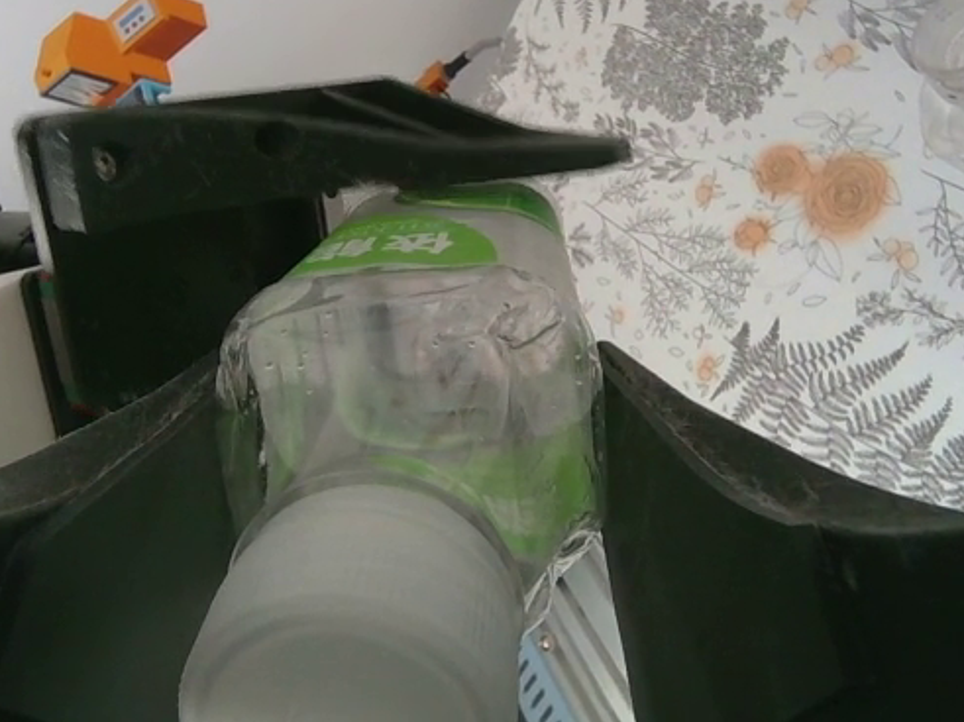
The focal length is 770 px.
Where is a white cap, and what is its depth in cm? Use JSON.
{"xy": [372, 609], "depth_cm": 8.6}
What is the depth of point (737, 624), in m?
0.074
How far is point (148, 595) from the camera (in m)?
0.087
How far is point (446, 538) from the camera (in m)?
0.098
